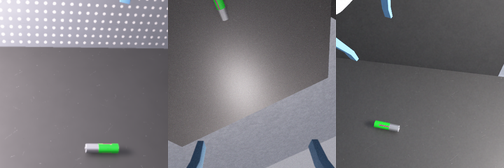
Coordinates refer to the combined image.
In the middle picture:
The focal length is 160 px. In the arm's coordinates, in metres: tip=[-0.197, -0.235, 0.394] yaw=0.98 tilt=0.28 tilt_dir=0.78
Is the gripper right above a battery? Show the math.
Battery: at (220, 5)
Going straight down, the gripper lands at: (210, 10)
Error right in the image ≈ 0.020 m
Error up in the image ≈ 0.013 m
Image right, in the arm's axes = (cos(yaw), sin(yaw)) = (cos(0.98), sin(0.98)) = (0.557, 0.830)
Image up, in the arm's axes = (-sin(yaw), cos(yaw)) = (-0.830, 0.557)
Move = error right × image right + error up × image up = 0.020 × (0.557, 0.830) + 0.013 × (-0.830, 0.557) = (0.000, 0.024) m
Goal = tip + move = (-0.197, -0.235) + (0.000, 0.024) = (-0.197, -0.211) m
Distance to move = √(0.000² + 0.024²) = 0.024 m
Lined up (within 0.02 m)? 0.024 ≥ 0.02, so no
